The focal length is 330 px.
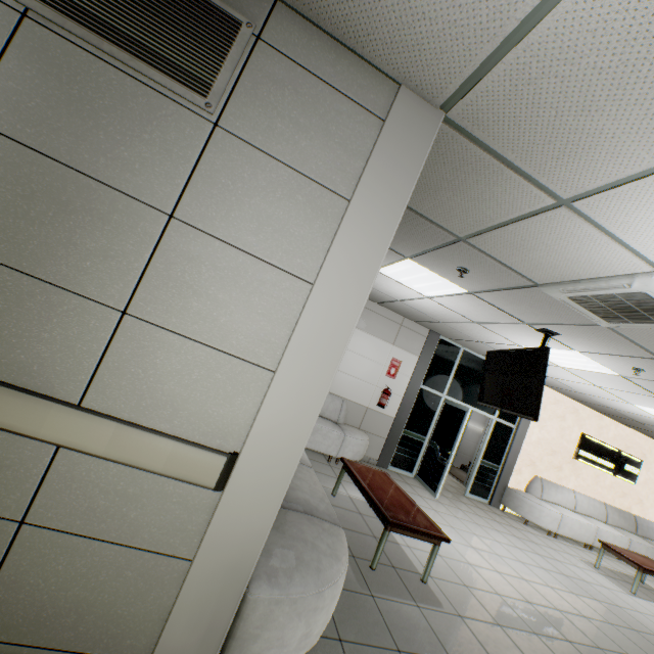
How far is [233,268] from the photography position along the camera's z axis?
1.58 metres

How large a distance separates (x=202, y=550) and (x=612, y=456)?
458 inches

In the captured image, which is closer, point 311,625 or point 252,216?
point 252,216

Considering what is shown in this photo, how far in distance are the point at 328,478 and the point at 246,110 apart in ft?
16.7

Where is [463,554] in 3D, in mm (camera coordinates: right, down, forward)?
(1915, 3191, 4590)

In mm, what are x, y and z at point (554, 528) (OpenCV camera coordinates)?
(5204, 4619, 7484)

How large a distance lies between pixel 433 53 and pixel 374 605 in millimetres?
3882

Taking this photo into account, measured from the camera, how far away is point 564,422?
8648 millimetres

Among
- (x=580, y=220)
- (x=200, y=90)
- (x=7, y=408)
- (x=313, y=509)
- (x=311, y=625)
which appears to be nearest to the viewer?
(x=7, y=408)

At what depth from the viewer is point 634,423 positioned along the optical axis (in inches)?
328

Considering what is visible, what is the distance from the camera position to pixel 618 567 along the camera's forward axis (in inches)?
291

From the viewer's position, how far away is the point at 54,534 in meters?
1.42

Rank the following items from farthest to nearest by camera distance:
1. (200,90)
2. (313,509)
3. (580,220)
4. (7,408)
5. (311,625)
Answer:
(313,509) > (580,220) > (311,625) > (200,90) > (7,408)

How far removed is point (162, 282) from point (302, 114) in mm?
1084

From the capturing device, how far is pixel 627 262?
2391 mm

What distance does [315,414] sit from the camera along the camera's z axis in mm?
1679

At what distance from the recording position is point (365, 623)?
2.55 m

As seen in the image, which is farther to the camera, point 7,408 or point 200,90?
point 200,90

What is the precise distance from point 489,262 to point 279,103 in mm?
2516

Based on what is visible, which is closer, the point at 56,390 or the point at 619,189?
the point at 56,390

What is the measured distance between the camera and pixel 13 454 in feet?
4.50

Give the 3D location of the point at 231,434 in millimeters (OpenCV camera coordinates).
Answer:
(-468, 528, 1602)

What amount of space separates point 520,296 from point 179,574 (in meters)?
3.96
